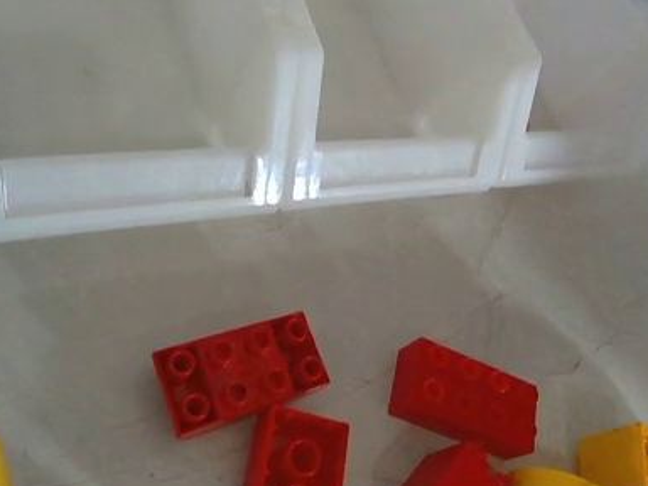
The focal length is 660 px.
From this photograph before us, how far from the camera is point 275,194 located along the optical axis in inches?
10.65

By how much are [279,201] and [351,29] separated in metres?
0.158

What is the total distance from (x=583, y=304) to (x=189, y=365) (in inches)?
9.09

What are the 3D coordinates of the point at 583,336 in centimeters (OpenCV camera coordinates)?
(14.0, 5.1, 35.8)

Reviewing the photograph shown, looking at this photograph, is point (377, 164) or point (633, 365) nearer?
point (377, 164)

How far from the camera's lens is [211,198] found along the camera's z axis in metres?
0.259

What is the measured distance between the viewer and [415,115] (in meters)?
0.369

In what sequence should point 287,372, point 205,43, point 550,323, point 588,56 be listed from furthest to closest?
point 588,56 > point 550,323 > point 205,43 > point 287,372

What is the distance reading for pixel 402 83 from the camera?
0.376m

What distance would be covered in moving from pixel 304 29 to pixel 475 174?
11.9 centimetres

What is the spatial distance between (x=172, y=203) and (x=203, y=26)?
103 millimetres

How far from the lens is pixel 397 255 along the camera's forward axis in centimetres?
32.9

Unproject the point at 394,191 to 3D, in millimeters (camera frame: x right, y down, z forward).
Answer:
(32, -24, 304)

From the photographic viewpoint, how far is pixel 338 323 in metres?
0.298

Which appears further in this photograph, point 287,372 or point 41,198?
point 287,372

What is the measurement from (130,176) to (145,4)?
0.432 feet

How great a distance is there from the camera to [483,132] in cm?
32.4

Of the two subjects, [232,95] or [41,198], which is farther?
[232,95]

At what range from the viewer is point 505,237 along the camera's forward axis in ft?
1.199

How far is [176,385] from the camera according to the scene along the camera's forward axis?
23.9cm

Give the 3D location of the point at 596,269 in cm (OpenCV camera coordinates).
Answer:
(16.0, 1.5, 38.6)

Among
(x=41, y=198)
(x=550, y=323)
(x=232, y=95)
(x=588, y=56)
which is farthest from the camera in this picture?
(x=588, y=56)

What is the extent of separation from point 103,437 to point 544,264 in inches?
9.74
